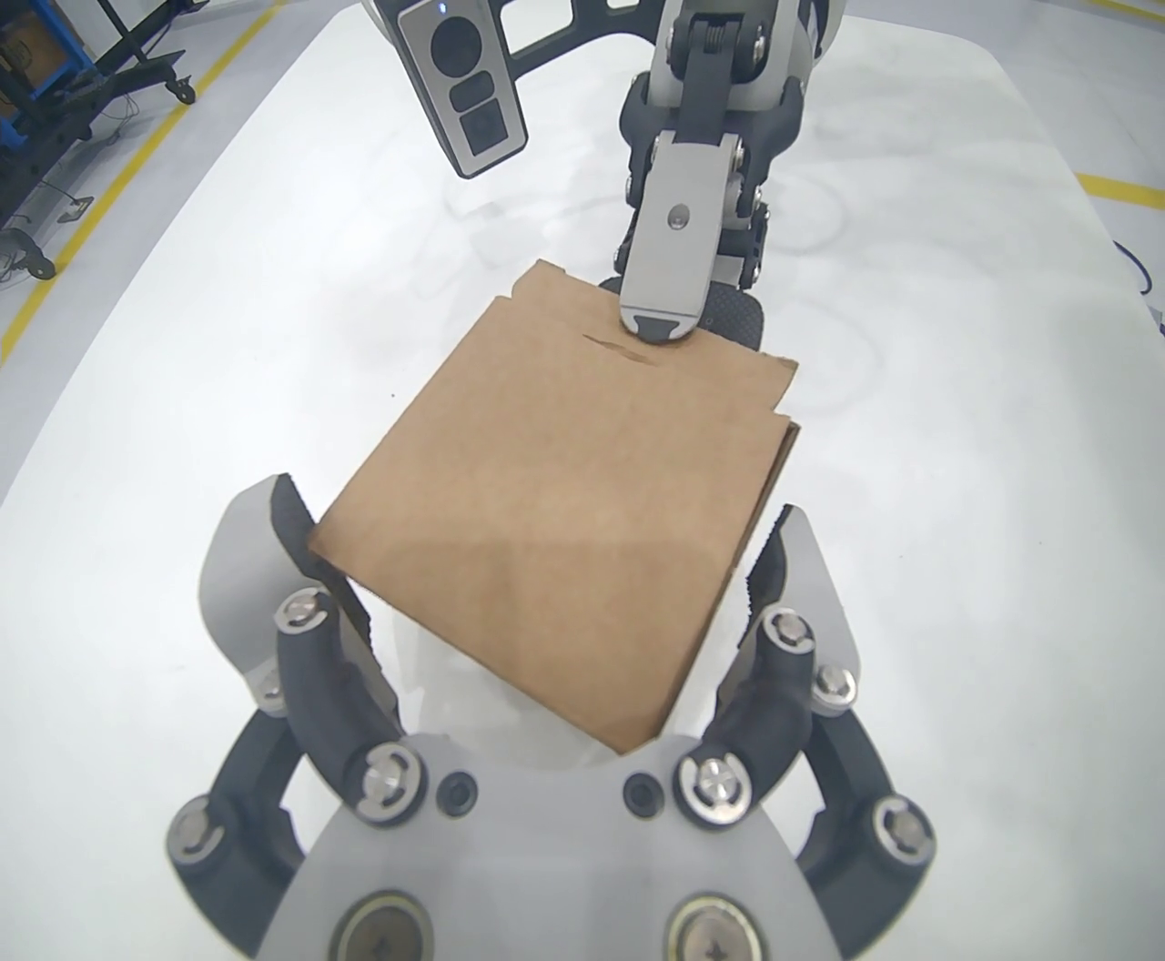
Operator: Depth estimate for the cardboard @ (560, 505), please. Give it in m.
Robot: I'd estimate 0.096 m.
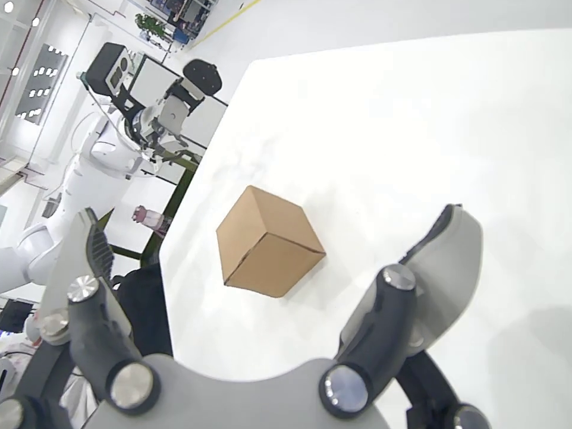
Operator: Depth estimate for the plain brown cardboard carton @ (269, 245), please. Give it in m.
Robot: I'd estimate 0.281 m.
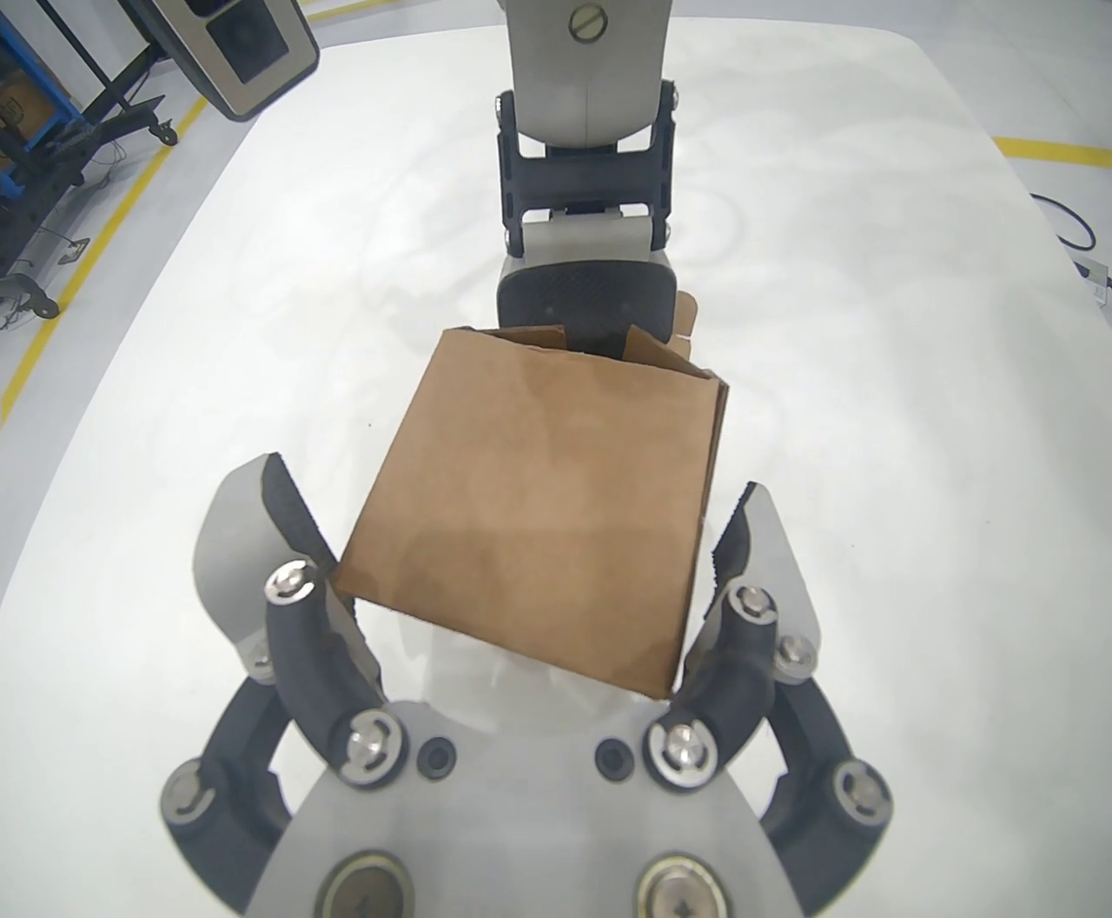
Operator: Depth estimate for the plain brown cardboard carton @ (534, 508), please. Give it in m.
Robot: I'd estimate 0.103 m.
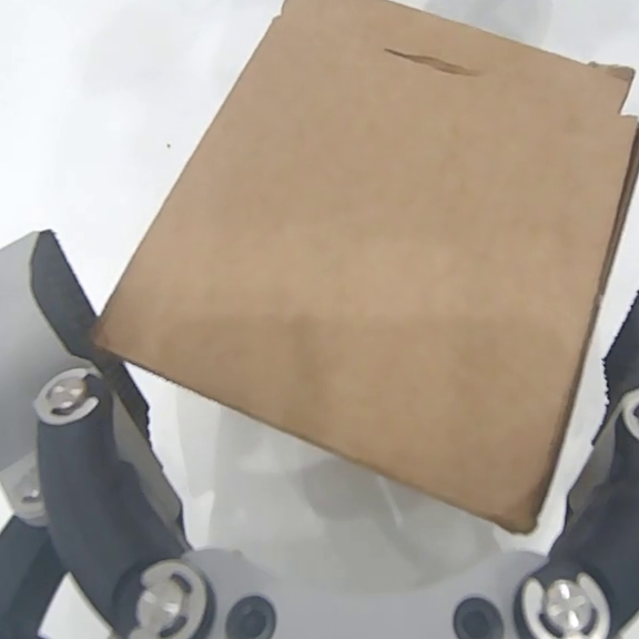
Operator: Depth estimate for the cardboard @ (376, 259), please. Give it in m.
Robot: I'd estimate 0.100 m.
